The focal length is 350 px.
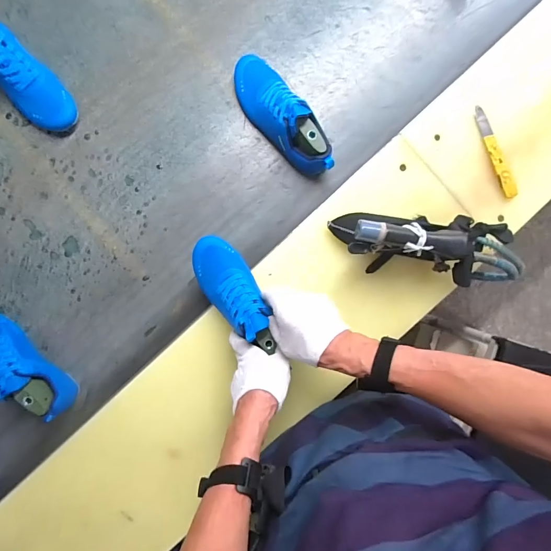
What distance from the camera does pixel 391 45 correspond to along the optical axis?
66.8 cm

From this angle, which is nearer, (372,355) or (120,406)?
(372,355)

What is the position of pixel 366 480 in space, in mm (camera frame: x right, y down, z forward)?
(88, 198, 340)

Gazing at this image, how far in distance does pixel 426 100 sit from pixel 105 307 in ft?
2.32

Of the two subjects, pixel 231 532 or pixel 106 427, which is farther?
pixel 106 427

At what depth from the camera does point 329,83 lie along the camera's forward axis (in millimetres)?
669

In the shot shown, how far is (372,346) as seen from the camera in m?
0.45

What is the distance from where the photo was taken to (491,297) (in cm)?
140.7

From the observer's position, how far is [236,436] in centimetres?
41.6

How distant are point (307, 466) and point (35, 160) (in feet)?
2.27

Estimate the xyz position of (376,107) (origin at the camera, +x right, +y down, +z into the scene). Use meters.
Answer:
(0.190, -0.315, 0.662)

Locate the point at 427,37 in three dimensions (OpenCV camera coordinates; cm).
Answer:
(28.8, -45.1, 66.9)

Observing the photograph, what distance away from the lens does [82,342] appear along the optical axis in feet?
2.14

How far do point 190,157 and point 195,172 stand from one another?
2.9cm

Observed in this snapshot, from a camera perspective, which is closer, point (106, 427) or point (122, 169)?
point (106, 427)

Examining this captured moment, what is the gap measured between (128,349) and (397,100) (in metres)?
0.68

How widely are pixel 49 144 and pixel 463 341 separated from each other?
1237 mm

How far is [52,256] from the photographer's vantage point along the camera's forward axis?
65.7 centimetres

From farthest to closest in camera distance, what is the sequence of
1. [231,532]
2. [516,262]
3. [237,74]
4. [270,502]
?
[237,74], [516,262], [270,502], [231,532]

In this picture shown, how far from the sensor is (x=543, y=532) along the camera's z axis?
0.21m

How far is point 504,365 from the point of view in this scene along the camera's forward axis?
14.66 inches

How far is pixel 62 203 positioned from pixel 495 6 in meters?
0.90

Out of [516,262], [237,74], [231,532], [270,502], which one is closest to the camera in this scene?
[231,532]
